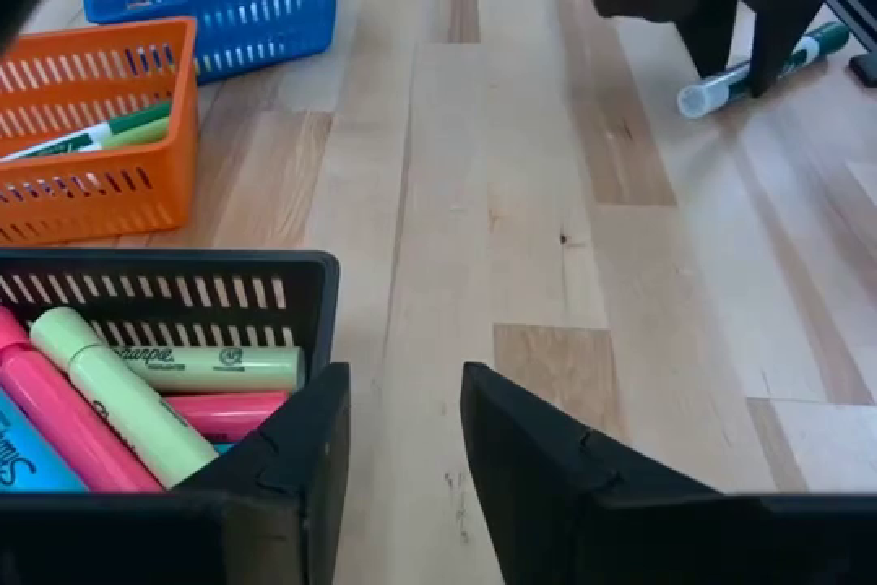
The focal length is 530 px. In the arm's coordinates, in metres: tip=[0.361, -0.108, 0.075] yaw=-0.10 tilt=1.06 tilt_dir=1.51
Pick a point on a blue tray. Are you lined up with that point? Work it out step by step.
Blue tray: pixel (257, 33)
Where the gripper would land if lowered straight down: (414, 519)
Error right in the picture: about -0.076 m
Error up in the picture: about 0.277 m
Picture right, in the arm's axes = (cos(yaw), sin(yaw)) = (cos(-0.10), sin(-0.10)) = (0.995, -0.100)
Picture up, in the arm's axes = (-sin(yaw), cos(yaw)) = (0.100, 0.995)
Move = error right * picture right + error up * picture up = -0.076 * (0.995, -0.100) + 0.277 * (0.100, 0.995) = (-0.048, 0.283) m
Target = tip + move = (0.361, -0.108) + (-0.048, 0.283) = (0.313, 0.175) m
Length of the move = sqrt((-0.048)^2 + 0.283^2) = 0.287 m
Lined up (within 0.02 m)? 0.287 >= 0.02, so no
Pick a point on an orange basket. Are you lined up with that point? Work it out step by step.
Orange basket: pixel (73, 78)
Where the gripper would land if lowered straight down: (414, 519)
Error right in the picture: about -0.171 m
Error up in the picture: about 0.223 m
Picture right, in the arm's axes = (cos(yaw), sin(yaw)) = (cos(-0.10), sin(-0.10)) = (0.995, -0.100)
Picture up, in the arm's axes = (-sin(yaw), cos(yaw)) = (0.100, 0.995)
Move = error right * picture right + error up * picture up = -0.171 * (0.995, -0.100) + 0.223 * (0.100, 0.995) = (-0.148, 0.239) m
Target = tip + move = (0.361, -0.108) + (-0.148, 0.239) = (0.213, 0.131) m
Length of the move = sqrt((-0.148)^2 + 0.239^2) = 0.281 m
Lined up (within 0.02 m)? 0.281 >= 0.02, so no
